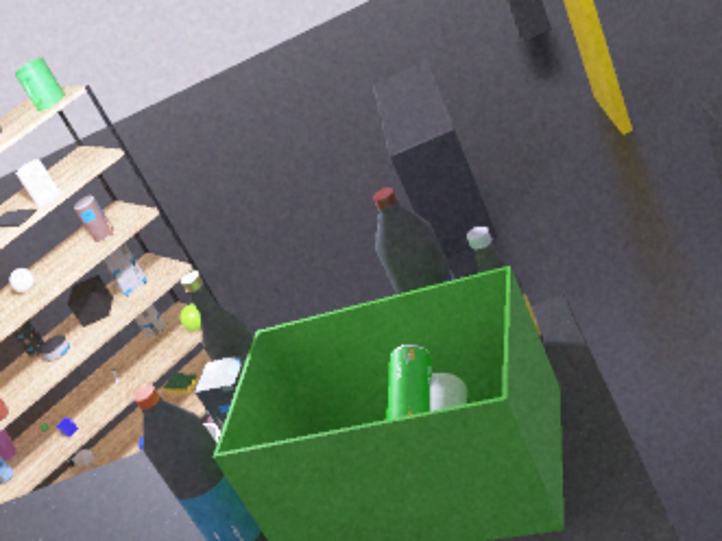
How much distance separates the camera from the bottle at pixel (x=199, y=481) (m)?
~1.28m.

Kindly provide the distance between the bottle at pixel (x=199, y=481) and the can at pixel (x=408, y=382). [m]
~0.31m.

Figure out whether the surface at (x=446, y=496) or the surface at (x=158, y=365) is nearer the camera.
The surface at (x=446, y=496).

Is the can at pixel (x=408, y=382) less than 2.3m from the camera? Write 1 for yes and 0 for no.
1

